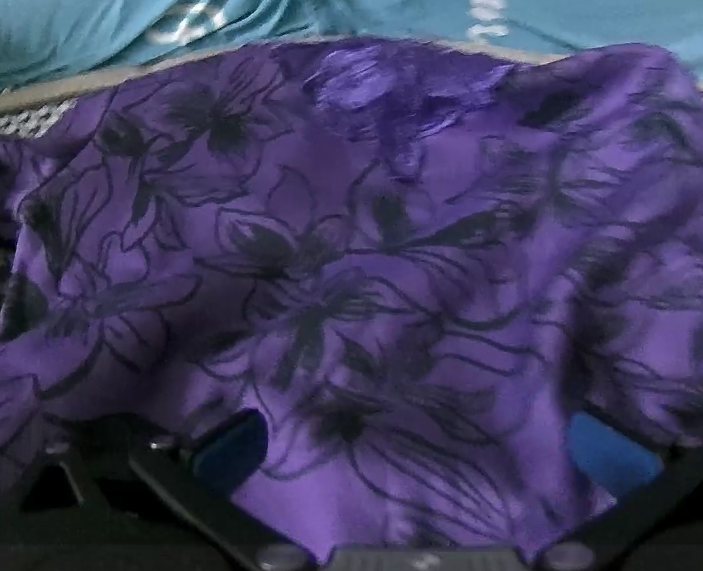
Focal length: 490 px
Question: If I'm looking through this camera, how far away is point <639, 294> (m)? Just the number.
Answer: 0.203

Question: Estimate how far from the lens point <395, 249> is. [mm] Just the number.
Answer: 236

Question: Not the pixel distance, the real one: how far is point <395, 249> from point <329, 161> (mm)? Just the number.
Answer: 70

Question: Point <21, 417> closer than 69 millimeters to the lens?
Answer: No.

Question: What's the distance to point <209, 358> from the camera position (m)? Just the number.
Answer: 0.190

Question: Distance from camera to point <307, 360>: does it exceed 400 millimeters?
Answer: No.

